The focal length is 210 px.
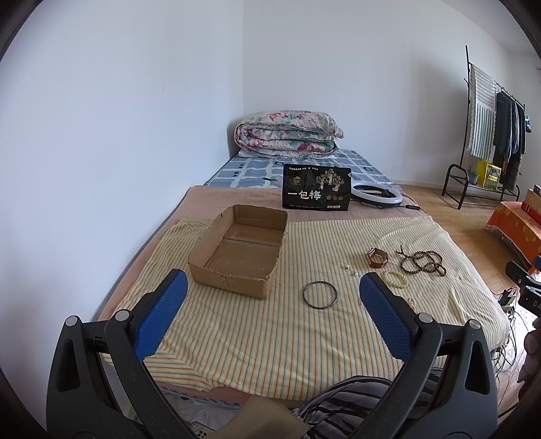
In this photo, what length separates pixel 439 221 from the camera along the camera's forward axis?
1.23 m

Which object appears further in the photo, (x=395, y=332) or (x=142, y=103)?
(x=142, y=103)

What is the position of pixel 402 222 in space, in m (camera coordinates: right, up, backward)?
(0.451, -0.031, -0.613)

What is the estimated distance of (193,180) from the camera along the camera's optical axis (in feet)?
2.84

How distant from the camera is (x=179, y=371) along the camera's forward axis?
23.0cm

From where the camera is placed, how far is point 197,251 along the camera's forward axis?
0.42 meters

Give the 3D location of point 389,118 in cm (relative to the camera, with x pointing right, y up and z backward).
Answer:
(112.3, 89.7, -160.6)

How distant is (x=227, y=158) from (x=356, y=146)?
120.5cm

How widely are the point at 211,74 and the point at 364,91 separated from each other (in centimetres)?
137.0

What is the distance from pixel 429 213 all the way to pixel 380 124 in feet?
3.05

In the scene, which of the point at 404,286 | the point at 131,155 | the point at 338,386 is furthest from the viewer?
the point at 131,155

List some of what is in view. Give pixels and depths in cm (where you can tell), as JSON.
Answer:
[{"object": "thin dark bangle", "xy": [319, 294]}, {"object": "cardboard box", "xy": [239, 250], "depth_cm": 50.2}]

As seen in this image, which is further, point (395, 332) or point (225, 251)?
point (225, 251)

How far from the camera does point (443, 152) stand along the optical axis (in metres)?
1.66

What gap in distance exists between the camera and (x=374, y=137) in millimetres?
1716

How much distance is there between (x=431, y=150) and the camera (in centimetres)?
167.6

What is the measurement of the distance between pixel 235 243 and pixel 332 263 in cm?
24.7

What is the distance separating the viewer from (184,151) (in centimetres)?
75.4
